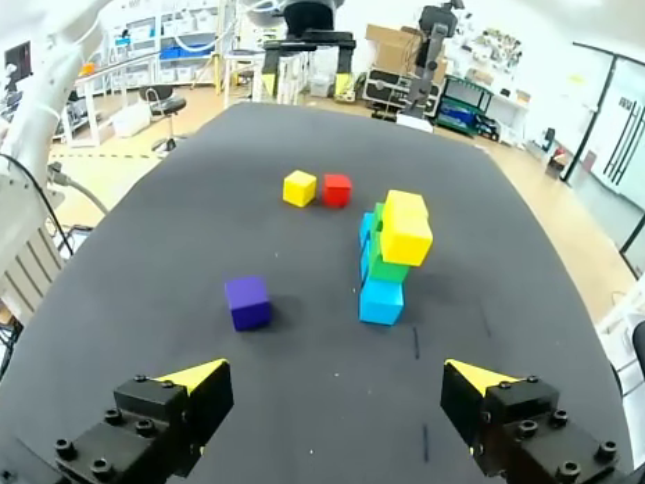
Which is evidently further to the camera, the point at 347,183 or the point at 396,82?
the point at 396,82

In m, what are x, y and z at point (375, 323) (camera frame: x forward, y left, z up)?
(0.244, -0.045, -0.071)

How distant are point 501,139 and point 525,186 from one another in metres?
1.566

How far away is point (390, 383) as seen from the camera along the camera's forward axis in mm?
202

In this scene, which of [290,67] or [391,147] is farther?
[290,67]

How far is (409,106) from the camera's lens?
2402 mm

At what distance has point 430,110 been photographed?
3.310 meters

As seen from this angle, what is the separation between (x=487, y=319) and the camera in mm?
259

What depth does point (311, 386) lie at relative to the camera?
0.640ft

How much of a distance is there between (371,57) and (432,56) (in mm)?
1765

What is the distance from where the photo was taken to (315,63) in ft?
11.529

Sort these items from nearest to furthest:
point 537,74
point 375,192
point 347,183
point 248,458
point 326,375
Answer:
1. point 248,458
2. point 326,375
3. point 347,183
4. point 375,192
5. point 537,74

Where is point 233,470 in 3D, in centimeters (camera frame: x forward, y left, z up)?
(13.9, 6.1, -14.4)

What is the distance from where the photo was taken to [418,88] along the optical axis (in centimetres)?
223.0

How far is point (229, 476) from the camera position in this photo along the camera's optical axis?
13.6 centimetres

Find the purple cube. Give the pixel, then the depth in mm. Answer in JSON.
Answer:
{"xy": [251, 303], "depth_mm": 211}

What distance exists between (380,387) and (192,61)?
188.50 inches

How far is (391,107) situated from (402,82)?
37.0 centimetres
